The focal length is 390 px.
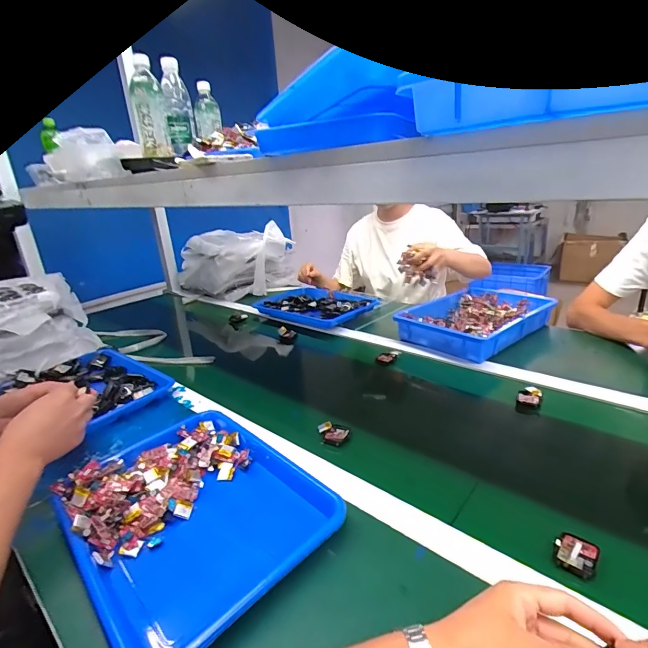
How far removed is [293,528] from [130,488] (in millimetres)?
215

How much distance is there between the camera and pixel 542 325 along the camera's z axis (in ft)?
3.113

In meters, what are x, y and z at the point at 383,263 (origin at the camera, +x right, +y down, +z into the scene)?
(0.201, -0.206, 1.334)

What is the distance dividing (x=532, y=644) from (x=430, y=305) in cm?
80.5

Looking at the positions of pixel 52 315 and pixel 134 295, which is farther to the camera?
pixel 134 295

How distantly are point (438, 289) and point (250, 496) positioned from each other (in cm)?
100.6

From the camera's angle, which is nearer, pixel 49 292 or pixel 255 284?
pixel 49 292

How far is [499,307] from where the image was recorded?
3.404ft

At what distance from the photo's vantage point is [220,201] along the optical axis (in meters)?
0.536

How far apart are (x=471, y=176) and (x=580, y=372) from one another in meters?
0.701

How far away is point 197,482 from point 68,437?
0.573ft

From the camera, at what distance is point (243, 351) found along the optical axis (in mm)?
1331

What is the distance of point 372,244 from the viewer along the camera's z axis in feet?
4.426

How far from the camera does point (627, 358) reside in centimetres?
82.1

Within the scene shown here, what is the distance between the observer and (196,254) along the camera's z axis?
135.6cm

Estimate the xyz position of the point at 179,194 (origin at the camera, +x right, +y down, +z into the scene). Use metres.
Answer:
(-0.222, -0.200, 0.606)

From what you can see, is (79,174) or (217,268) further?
(217,268)

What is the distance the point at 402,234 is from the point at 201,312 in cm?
80.1

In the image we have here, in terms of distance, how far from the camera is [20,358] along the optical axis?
84.9cm

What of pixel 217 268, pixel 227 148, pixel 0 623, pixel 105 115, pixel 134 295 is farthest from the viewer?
pixel 134 295

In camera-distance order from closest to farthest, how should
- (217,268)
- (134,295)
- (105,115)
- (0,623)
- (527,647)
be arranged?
(527,647) < (0,623) < (105,115) < (217,268) < (134,295)

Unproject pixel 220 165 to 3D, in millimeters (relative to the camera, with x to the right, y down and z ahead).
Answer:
(-132, -203, 506)

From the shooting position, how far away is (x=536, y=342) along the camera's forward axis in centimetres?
94.9
